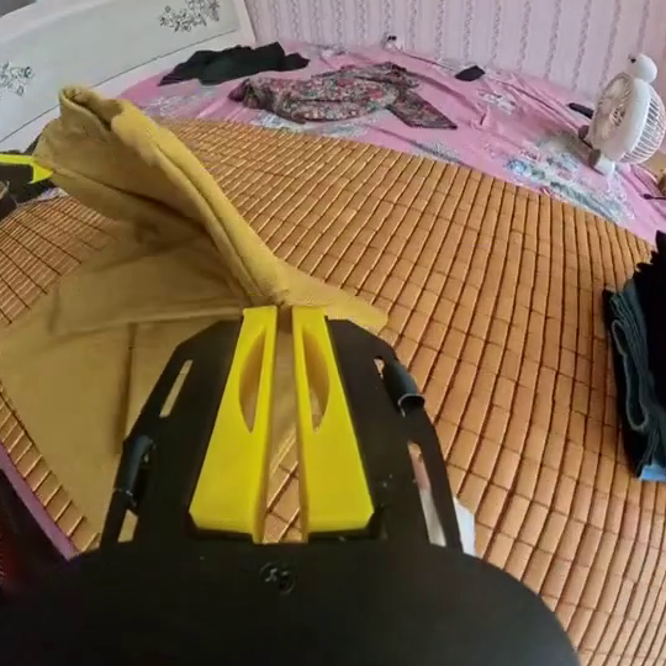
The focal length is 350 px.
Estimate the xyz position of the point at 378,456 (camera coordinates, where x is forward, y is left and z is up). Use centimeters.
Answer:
(7.3, -1.0, -2.7)

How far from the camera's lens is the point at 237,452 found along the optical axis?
0.070m

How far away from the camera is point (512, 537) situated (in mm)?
265

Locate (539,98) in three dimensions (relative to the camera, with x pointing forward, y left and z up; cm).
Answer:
(92.7, -75.9, 78.4)

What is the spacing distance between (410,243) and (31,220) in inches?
30.65

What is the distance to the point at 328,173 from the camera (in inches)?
23.25

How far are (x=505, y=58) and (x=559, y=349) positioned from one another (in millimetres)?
1507

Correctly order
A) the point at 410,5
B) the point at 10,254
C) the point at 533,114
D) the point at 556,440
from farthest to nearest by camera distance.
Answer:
1. the point at 410,5
2. the point at 533,114
3. the point at 10,254
4. the point at 556,440

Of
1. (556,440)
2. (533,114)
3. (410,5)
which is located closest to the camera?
(556,440)

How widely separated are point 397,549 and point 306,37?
2048mm

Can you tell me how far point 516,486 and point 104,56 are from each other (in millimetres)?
1659

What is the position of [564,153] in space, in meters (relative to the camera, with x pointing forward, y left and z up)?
(0.686, -0.589, 0.419)

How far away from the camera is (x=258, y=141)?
68.3cm

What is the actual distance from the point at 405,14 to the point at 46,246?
168.9cm

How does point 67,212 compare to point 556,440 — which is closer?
point 556,440

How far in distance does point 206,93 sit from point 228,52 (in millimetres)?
387

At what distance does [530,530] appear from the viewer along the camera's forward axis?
266 millimetres

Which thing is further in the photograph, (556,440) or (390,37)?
(390,37)

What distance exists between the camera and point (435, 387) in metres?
0.352

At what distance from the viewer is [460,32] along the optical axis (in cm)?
112.3

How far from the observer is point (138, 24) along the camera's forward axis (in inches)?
34.82

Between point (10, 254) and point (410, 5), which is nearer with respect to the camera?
point (10, 254)

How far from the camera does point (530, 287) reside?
1.427 feet
